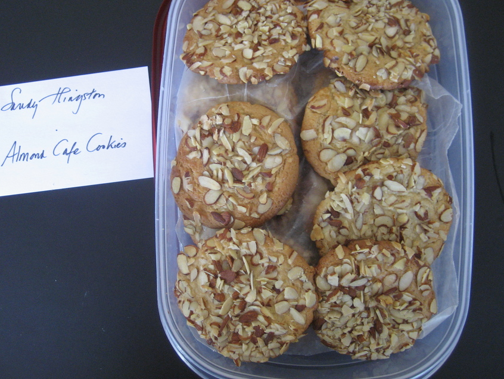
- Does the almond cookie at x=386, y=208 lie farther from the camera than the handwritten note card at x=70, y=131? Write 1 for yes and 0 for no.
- 0
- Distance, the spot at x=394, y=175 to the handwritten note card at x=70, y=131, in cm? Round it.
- Close to 24 cm.
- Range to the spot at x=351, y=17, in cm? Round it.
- About 33 cm.
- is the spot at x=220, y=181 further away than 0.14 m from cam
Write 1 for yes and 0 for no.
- 1
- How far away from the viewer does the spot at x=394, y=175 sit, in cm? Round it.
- Roughly 32 cm from the viewpoint.
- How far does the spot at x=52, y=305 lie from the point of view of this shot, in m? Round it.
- The spot at x=52, y=305 sits about 0.39 m away.
